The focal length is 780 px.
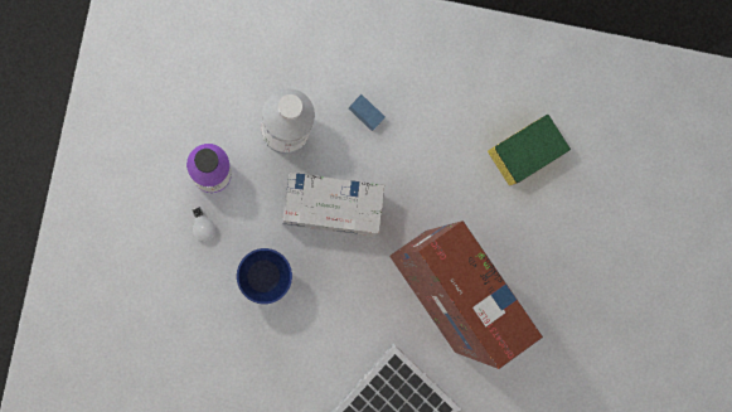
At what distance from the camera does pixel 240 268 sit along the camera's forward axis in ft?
3.316

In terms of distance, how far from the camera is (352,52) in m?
1.144

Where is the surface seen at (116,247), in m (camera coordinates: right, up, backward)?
(-0.350, -0.058, -1.071)

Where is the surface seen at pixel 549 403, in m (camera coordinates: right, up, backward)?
(0.262, -0.282, -1.139)

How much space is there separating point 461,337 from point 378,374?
15.1 cm

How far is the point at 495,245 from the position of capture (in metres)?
1.149

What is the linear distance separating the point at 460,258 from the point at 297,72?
38.9 centimetres

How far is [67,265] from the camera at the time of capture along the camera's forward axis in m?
1.059

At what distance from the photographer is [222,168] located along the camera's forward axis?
3.271 ft

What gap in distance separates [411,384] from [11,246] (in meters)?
1.071

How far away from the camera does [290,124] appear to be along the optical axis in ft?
3.224

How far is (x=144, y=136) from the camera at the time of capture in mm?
1090

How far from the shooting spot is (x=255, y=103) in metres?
1.117

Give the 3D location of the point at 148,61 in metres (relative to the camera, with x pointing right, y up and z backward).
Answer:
(-0.315, 0.209, -1.100)

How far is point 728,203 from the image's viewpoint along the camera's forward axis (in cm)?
120.5

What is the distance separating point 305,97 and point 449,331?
37.0 centimetres
